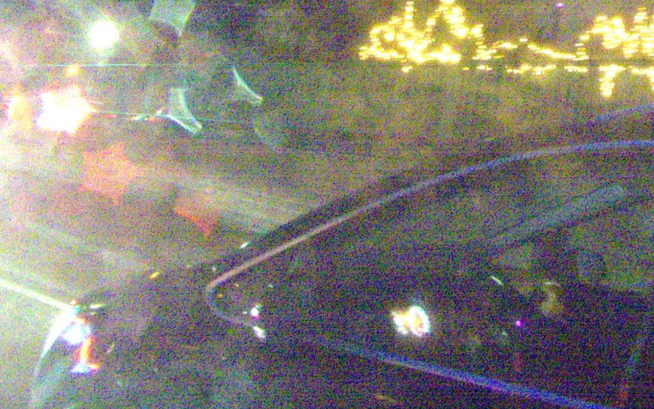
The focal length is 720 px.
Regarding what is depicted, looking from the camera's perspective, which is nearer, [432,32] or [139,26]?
[432,32]

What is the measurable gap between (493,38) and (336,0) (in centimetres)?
1447

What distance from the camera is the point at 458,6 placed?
17.3 meters

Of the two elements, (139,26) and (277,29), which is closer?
(277,29)

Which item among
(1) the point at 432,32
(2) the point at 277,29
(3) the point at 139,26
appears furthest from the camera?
(3) the point at 139,26

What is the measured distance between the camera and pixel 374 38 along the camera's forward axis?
19.2 metres

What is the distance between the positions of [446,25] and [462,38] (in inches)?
26.5

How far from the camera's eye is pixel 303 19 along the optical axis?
34.9 meters

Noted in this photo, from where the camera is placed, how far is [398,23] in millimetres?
18772

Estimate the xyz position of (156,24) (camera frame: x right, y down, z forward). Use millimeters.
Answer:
(-11811, -12323, 52999)

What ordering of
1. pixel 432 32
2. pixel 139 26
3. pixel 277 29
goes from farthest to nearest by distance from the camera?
pixel 139 26, pixel 277 29, pixel 432 32

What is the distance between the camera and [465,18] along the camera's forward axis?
1728cm

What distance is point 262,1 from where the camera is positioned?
3684cm

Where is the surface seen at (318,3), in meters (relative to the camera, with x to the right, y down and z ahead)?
(-0.33, -9.11, 33.83)

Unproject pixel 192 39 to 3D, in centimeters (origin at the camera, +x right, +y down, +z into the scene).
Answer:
(-452, -549, 2559)

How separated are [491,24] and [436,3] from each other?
1.52 metres

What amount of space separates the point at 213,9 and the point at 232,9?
6551mm

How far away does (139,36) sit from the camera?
5236cm

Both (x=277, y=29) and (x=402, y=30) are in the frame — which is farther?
(x=277, y=29)

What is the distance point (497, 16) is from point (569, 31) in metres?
6.88

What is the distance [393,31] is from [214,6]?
2315 cm

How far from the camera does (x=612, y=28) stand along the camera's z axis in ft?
53.4

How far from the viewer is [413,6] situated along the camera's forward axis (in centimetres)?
1780
